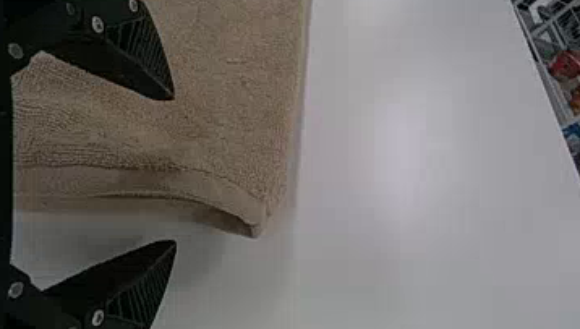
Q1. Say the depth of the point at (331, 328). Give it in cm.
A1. Roughly 21.1 cm

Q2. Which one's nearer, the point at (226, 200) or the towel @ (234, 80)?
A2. The point at (226, 200)

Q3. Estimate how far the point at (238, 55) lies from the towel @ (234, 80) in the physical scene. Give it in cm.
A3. Roughly 2.5 cm

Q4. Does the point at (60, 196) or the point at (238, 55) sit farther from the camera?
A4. The point at (238, 55)

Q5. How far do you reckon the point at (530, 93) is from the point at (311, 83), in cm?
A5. Roughly 31.0 cm

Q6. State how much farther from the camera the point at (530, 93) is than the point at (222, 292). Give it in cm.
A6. Roughly 22.5 cm

